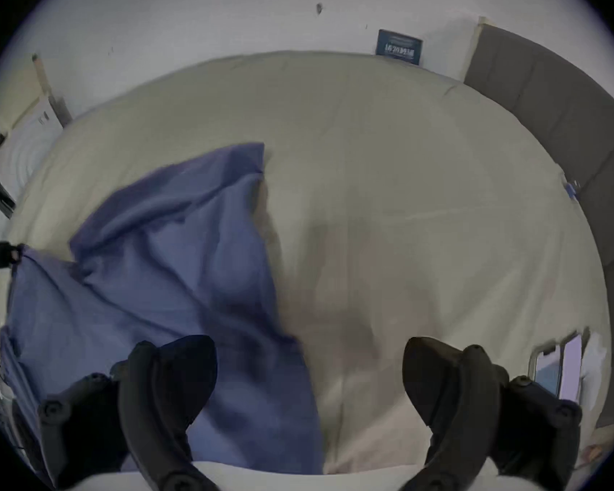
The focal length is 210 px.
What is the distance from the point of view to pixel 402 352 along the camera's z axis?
109 mm

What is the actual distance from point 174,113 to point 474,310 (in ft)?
1.559

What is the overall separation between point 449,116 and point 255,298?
395 millimetres

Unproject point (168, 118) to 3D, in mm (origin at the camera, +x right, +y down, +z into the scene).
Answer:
(-238, -215, 254)

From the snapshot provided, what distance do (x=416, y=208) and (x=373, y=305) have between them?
9.2 cm

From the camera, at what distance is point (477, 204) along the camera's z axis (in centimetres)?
15.9

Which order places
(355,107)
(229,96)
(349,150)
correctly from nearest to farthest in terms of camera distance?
1. (349,150)
2. (355,107)
3. (229,96)

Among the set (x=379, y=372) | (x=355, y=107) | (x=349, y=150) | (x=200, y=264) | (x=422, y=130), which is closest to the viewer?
(x=379, y=372)

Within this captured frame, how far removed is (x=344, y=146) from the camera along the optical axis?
19.4 cm

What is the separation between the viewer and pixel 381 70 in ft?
1.199

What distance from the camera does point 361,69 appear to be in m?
0.361

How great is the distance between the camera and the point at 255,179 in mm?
169

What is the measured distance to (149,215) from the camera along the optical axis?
6.07 inches

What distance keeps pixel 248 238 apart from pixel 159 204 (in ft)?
0.326

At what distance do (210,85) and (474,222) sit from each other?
1.708ft

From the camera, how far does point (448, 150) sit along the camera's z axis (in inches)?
7.80

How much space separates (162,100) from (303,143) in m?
0.412

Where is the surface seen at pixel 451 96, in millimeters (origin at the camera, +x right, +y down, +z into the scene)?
(324, -337, 304)

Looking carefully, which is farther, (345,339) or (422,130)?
(422,130)

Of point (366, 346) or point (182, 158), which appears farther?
point (182, 158)

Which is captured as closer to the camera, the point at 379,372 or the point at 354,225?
the point at 379,372

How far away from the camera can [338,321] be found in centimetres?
12.0

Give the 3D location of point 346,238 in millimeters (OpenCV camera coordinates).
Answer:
(28, -5, 145)
